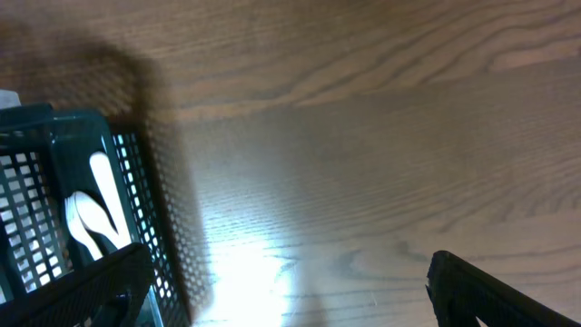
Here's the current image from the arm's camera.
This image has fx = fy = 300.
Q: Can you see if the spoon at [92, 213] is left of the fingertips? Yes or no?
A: yes
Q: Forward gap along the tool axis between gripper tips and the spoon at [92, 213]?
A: 7.9 inches
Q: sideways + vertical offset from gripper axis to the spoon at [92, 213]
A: left: 8.7 inches; down: 4.6 inches
